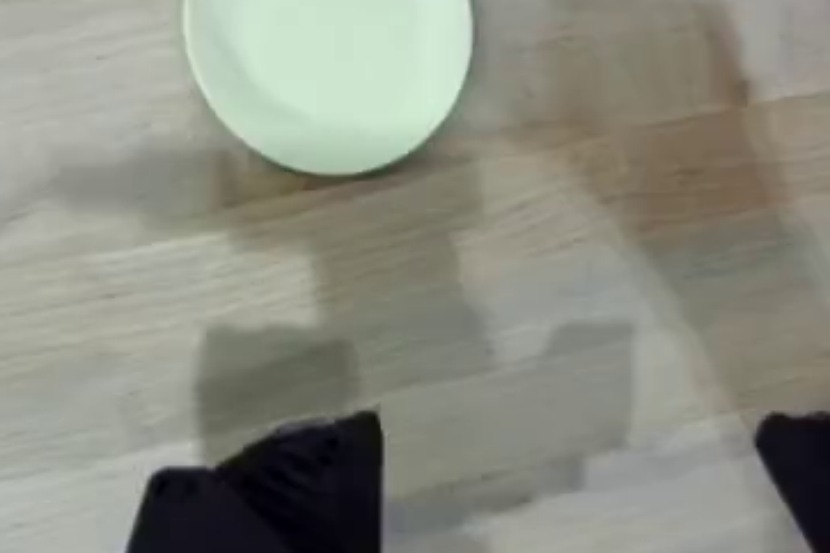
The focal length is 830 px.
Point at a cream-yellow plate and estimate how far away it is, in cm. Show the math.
Location: (326, 30)
Edge pixels: (191, 63), (468, 63)
Apparent size = 468 - 191 = 277 px
Actual size ≈ 11.1 cm
Distance = focal length × actual size / apparent size = 830 × 11.1 / 277 = 33.3 cm
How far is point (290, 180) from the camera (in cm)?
34.6
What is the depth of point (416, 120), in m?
0.34
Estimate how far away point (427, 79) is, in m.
0.34
